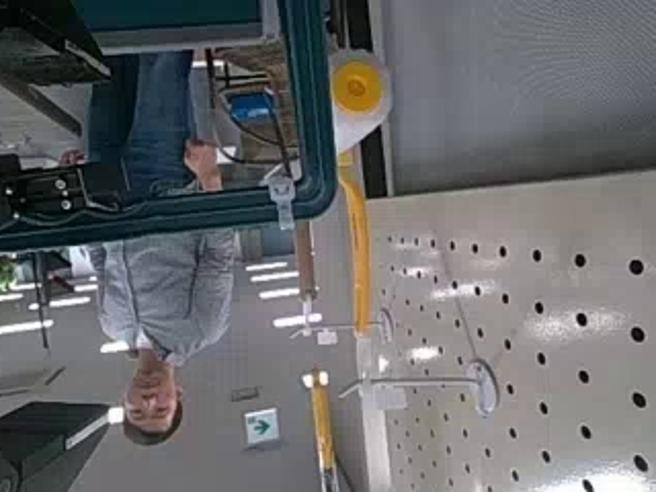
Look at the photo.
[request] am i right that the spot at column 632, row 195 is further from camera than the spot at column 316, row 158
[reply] Yes
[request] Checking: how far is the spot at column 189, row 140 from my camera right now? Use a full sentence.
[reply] Relative to the camera, the spot at column 189, row 140 sits at a depth of 1.125 metres.
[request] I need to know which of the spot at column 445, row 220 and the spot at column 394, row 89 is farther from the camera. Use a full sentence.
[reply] Checking the spot at column 445, row 220 against the spot at column 394, row 89, the farther from the camera turns out to be the spot at column 394, row 89.
